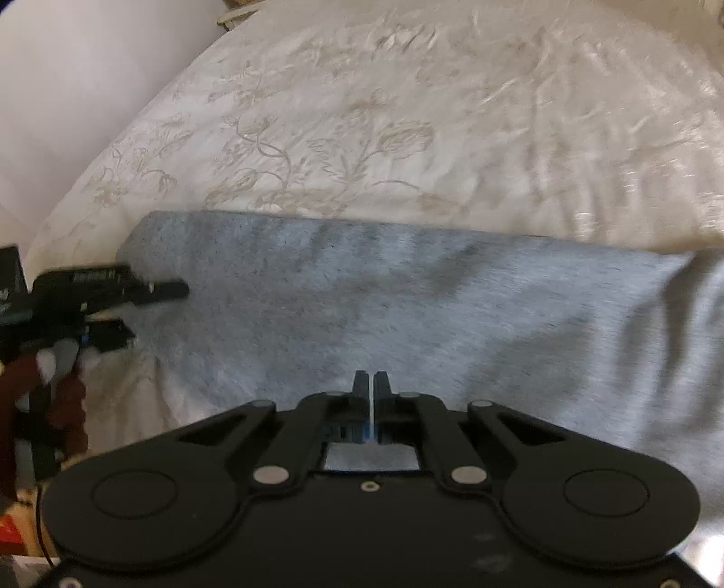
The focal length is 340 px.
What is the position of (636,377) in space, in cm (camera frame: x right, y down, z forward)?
(19.1, 5.1, 17.8)

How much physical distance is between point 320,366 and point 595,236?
9.98 inches

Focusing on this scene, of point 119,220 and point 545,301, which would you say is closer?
point 545,301

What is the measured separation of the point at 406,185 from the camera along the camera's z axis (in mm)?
303

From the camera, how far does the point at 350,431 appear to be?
9.9 cm

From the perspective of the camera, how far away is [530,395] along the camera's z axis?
7.85 inches

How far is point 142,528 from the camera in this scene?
3.6 cm

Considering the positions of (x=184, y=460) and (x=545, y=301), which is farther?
(x=545, y=301)

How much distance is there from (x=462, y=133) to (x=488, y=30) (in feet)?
1.09

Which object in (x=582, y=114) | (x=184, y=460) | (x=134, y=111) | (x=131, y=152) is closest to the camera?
(x=184, y=460)

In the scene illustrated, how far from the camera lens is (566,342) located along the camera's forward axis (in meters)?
0.20

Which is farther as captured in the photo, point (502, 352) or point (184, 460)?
point (502, 352)

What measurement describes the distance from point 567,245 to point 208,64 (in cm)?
82.2

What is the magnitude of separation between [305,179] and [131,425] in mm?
324

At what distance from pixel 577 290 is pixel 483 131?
0.20m

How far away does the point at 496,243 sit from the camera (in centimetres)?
22.9

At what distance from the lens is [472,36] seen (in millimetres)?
406

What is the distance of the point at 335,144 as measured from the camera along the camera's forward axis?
0.35 m

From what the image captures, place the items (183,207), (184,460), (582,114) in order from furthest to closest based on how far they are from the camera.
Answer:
(183,207)
(582,114)
(184,460)

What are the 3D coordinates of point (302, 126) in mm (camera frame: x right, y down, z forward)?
(-85, -229, 380)

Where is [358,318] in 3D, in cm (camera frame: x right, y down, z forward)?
(-0.7, 0.9, 24.2)

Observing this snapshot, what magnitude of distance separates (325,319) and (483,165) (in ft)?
0.69

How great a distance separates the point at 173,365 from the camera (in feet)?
0.92
